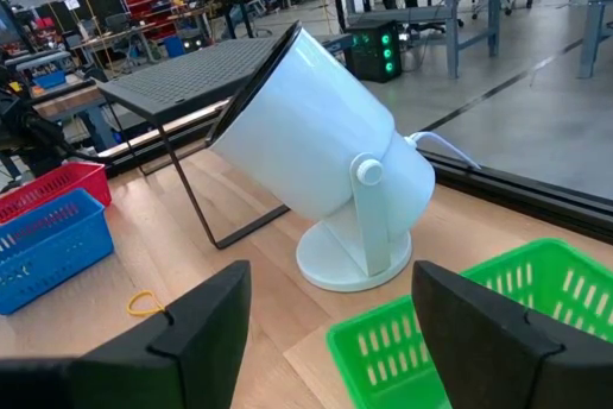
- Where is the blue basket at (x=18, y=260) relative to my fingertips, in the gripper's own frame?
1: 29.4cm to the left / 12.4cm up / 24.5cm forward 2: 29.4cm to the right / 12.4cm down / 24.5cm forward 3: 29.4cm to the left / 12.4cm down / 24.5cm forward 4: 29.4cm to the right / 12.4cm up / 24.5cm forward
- 3: 29.4cm to the left / 12.4cm down / 24.5cm forward
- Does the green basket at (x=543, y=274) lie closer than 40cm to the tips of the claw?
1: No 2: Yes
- 2: Yes
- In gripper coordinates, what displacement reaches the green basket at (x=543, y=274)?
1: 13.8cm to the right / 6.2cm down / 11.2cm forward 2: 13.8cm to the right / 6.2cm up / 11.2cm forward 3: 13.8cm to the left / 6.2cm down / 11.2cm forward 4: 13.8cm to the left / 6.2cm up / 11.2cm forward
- 1: 13.8cm to the right / 6.2cm down / 11.2cm forward
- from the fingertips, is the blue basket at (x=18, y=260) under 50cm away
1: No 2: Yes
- 2: Yes
